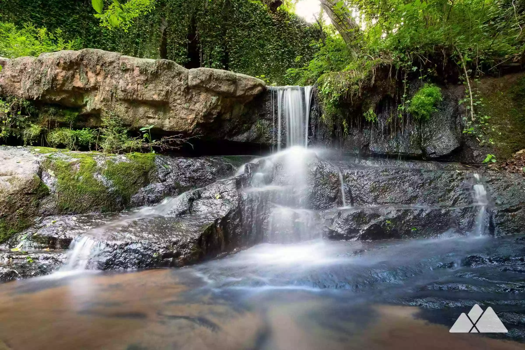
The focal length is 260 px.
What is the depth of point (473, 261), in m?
3.01
